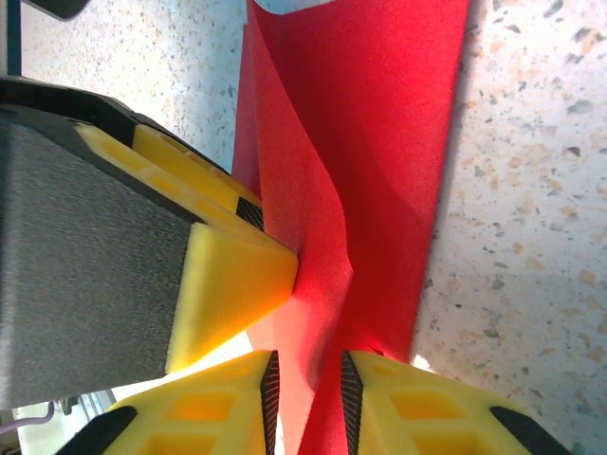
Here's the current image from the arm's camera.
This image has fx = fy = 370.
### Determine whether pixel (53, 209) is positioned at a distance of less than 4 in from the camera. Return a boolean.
True

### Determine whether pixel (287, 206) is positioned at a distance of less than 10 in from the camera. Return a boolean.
True

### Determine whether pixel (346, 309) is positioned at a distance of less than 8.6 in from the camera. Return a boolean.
True

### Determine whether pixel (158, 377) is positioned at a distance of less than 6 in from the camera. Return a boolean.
True

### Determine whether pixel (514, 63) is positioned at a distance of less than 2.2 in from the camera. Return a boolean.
False

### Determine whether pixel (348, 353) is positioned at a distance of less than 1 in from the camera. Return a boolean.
False

